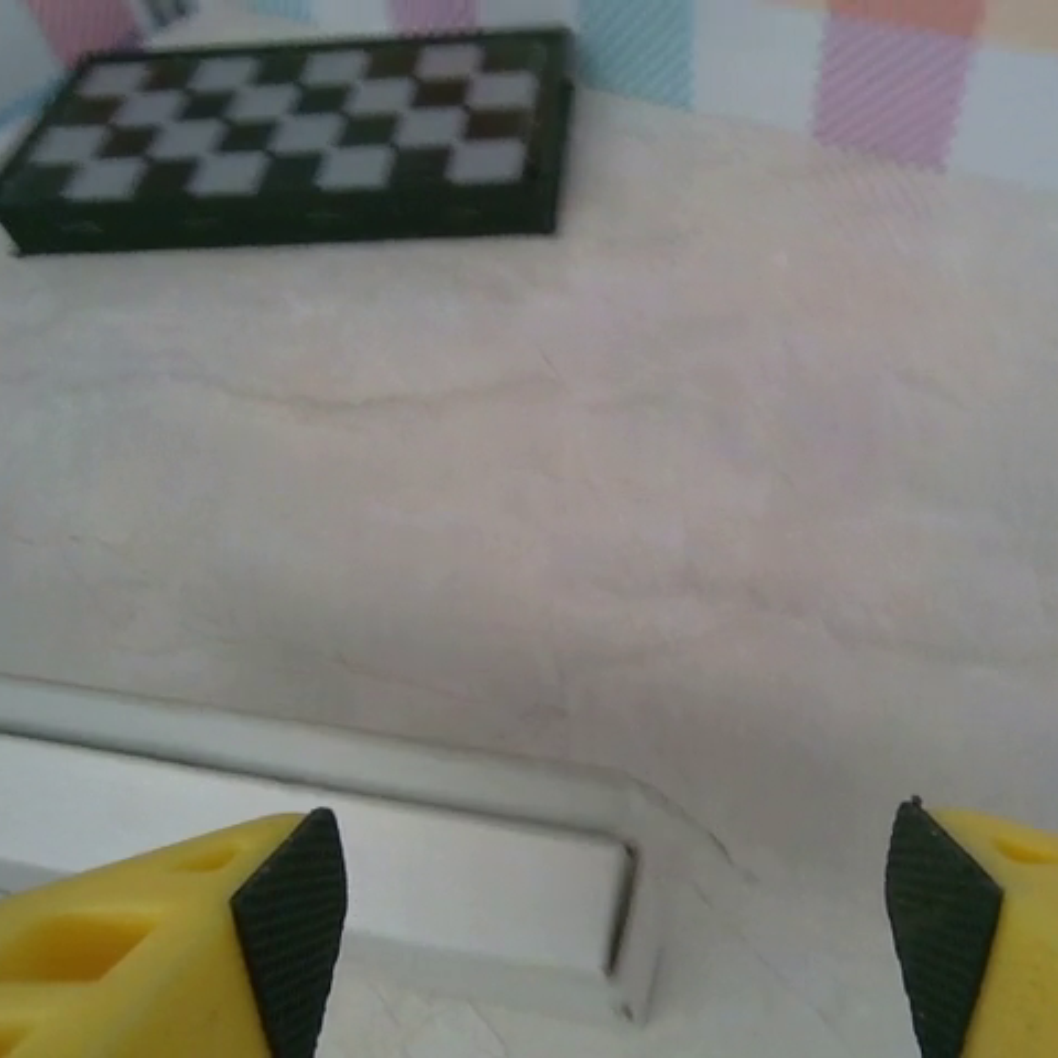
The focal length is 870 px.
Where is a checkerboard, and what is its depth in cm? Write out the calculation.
Location: (430, 133)
Opposite edges: (16, 153), (562, 130)
Apparent size = sqrt((562 - 16)^2 + (153 - 130)^2) = 546 px
Physical size ≈ 35.4 cm
Distance = focal length * physical size / apparent size = 870 * 35.4 / 546 = 56.4 cm
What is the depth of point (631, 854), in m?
0.190
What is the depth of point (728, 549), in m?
0.387
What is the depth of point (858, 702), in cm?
34.1
